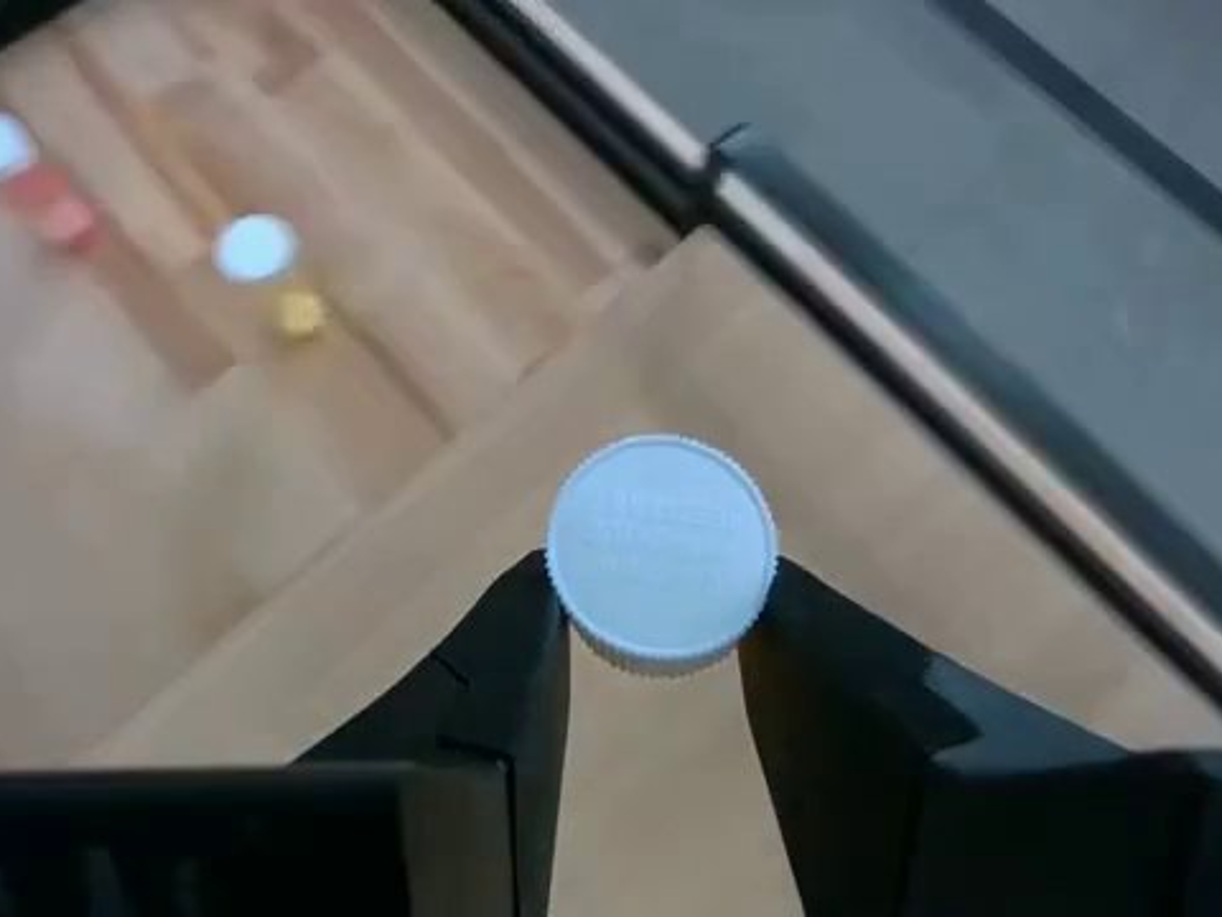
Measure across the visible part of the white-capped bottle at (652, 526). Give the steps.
Actual span ≈ 2.8 cm
Edges: (619, 442), (707, 665)
Apparent span = √((707 - 619)² + (665 - 442)²) = 240 px
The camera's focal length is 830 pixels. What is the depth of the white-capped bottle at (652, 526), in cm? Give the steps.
Depth = focal length · actual span / apparent span = 830 · 2.8 / 240 = 9.7 cm
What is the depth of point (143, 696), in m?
0.32
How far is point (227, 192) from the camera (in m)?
0.38
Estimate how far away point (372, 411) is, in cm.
35.2
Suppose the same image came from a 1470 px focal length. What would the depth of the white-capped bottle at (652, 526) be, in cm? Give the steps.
Depth = focal length · actual span / apparent span = 1470 · 2.8 / 240 = 17.1 cm
